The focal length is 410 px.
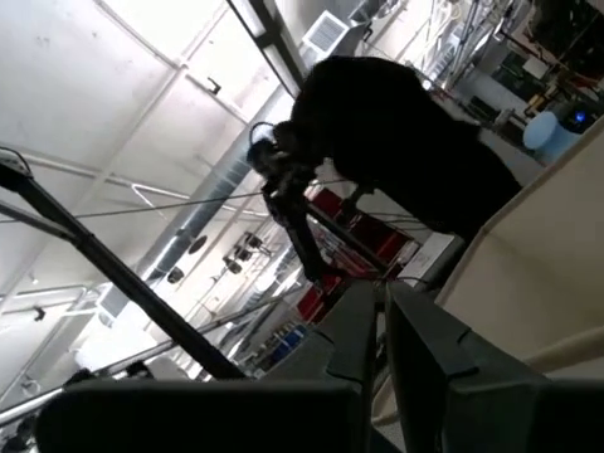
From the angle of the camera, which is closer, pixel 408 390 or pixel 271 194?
pixel 408 390

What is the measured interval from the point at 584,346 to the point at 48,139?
322.5cm

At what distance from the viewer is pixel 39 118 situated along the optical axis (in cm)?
264.4

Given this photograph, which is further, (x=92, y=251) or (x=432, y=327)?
(x=92, y=251)

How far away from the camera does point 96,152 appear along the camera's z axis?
10.369 ft

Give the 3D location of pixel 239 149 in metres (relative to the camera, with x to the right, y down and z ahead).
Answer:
(-0.618, -0.781, 4.194)

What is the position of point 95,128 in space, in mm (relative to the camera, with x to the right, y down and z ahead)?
(-1459, -691, 3018)

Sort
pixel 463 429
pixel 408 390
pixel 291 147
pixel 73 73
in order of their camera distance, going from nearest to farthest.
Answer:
pixel 463 429 < pixel 408 390 < pixel 291 147 < pixel 73 73

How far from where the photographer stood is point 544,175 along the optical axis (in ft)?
1.364

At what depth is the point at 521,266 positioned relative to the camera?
0.439 m

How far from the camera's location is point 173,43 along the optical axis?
303.1 centimetres

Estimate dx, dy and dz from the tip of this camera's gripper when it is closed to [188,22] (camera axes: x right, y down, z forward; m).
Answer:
(-0.832, -1.490, 2.896)

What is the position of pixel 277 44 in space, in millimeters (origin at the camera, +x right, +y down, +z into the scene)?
(-140, -1080, 2438)

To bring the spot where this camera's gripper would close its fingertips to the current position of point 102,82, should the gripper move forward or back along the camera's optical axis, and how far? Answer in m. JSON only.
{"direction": "forward", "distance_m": 2.707}

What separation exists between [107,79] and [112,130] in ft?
1.409

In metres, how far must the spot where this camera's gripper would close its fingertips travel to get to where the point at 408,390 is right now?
0.030

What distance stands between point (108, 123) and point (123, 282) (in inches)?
101.67

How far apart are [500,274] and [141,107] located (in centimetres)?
327.4

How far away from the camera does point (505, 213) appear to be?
1.577 ft

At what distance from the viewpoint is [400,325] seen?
8.4 centimetres

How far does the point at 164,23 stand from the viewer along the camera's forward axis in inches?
112.57

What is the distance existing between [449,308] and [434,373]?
0.397m

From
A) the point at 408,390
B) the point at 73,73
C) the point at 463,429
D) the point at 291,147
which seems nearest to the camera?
the point at 463,429

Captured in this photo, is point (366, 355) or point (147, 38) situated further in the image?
point (147, 38)

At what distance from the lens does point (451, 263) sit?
1.091 metres

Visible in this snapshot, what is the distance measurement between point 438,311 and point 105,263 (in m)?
0.911
